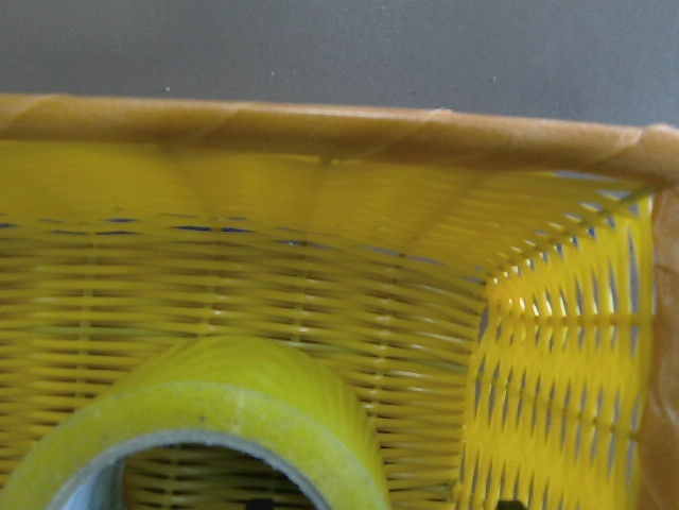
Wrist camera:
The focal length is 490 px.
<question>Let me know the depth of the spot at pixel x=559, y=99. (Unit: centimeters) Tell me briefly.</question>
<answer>Roughly 17.8 centimetres.</answer>
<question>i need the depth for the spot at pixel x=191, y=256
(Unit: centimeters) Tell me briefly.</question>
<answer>Close to 17.0 centimetres.</answer>
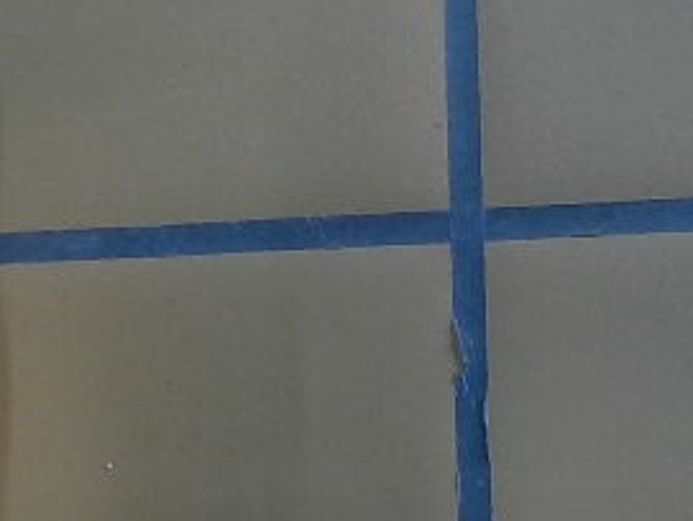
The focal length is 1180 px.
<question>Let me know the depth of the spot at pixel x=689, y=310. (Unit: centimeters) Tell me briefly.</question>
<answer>Roughly 34.6 centimetres.</answer>
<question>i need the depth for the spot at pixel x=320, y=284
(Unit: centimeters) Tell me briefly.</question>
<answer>Close to 36.5 centimetres.</answer>
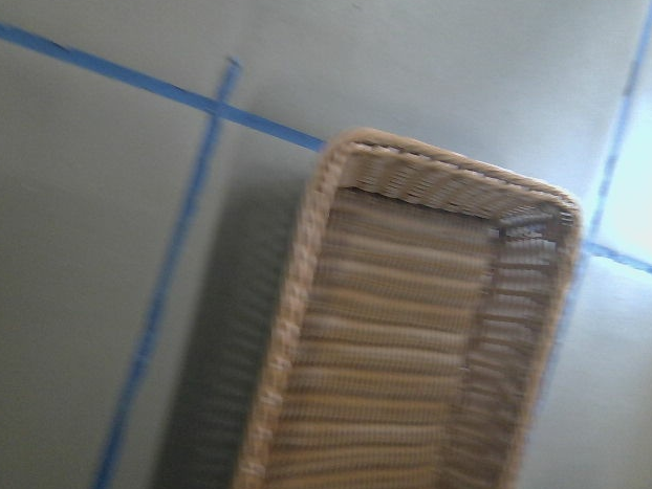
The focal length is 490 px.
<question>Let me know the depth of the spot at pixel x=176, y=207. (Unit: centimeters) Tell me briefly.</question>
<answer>Roughly 33.3 centimetres.</answer>
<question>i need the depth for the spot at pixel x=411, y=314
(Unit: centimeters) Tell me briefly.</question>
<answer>Close to 42.6 centimetres.</answer>
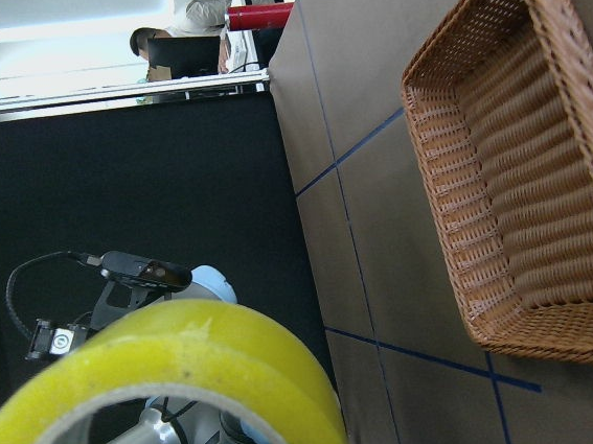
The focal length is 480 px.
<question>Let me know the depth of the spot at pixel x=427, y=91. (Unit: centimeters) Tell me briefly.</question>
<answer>Roughly 59.6 centimetres.</answer>
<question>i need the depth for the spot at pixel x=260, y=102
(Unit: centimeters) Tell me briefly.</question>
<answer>Close to 148.8 centimetres.</answer>
